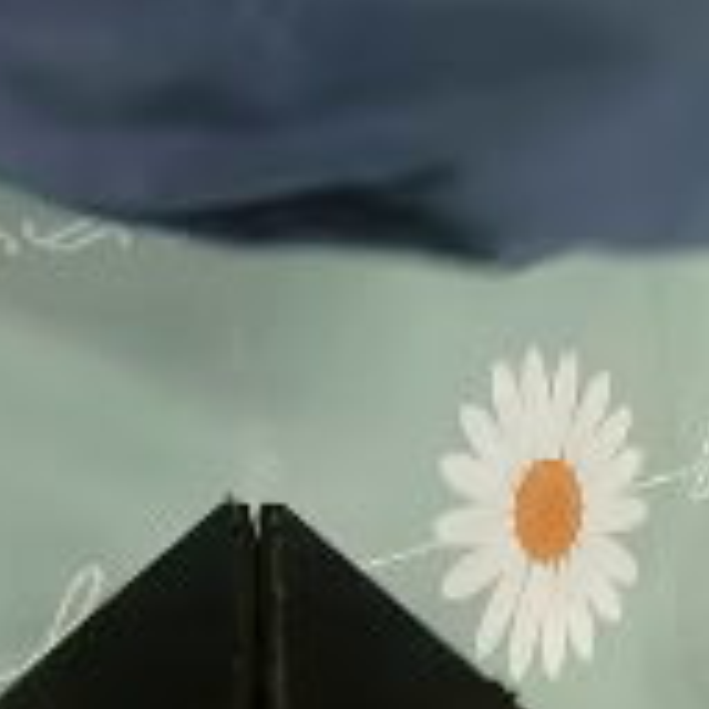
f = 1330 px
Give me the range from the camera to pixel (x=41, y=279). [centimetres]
34.9 centimetres

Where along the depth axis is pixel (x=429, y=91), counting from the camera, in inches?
17.6 inches

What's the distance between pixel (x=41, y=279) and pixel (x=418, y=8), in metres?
0.167 metres

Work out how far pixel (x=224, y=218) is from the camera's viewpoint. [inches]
15.4 inches

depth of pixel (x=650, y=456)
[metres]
0.533 metres

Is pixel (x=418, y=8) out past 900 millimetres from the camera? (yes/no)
no

